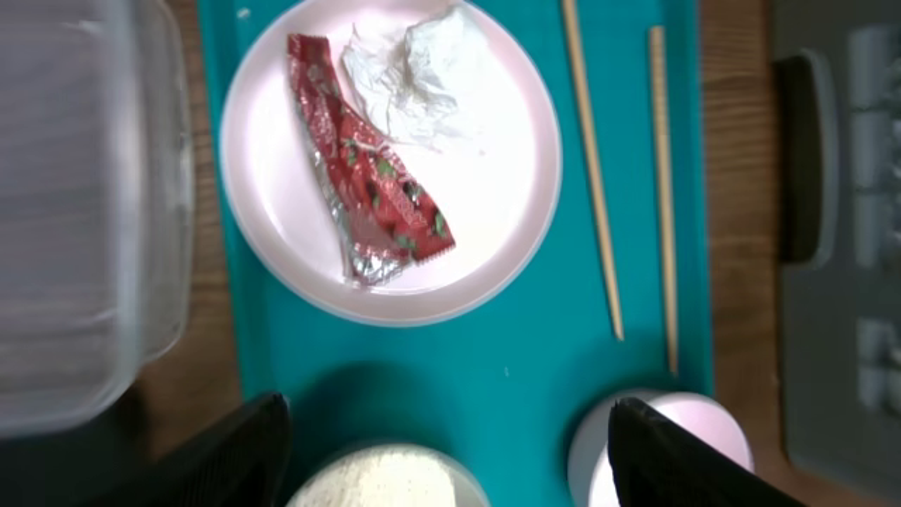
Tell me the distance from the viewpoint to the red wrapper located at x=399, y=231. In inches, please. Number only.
10.0
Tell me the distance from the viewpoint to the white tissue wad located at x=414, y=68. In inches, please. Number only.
9.2
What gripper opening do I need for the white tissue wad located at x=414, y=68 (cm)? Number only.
7.2
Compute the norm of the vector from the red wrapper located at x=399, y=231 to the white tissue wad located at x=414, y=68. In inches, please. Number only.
3.4
